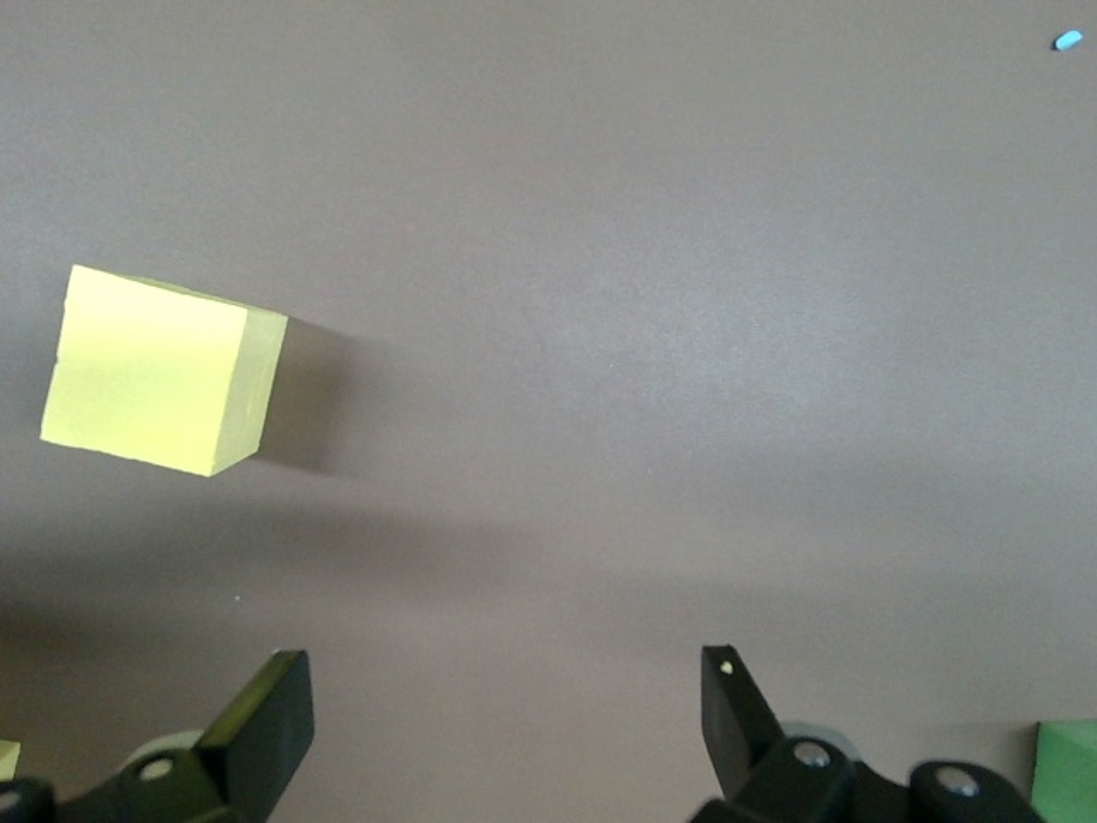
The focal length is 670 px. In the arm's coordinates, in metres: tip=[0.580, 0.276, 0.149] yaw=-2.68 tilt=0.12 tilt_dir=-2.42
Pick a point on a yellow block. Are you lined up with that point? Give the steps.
Yellow block: pixel (165, 367)
Spot straight below the gripper: (488, 513)
Gap right in the image ≈ -0.116 m
Gap up in the image ≈ 0.072 m
Image right, in the arm's axes = (cos(yaw), sin(yaw)) = (cos(-2.68), sin(-2.68)) = (-0.895, -0.445)
Image up, in the arm's axes = (-sin(yaw), cos(yaw)) = (0.445, -0.895)
Move = gap right × image right + gap up × image up = -0.116 × (-0.895, -0.445) + 0.072 × (0.445, -0.895) = (0.136, -0.013) m
Target = tip + move = (0.580, 0.276) + (0.136, -0.013) = (0.716, 0.263) m
Distance to move = √(0.136² + (-0.013)²) = 0.137 m
Lined up (within 0.02 m)? 0.137 ≥ 0.02, so no
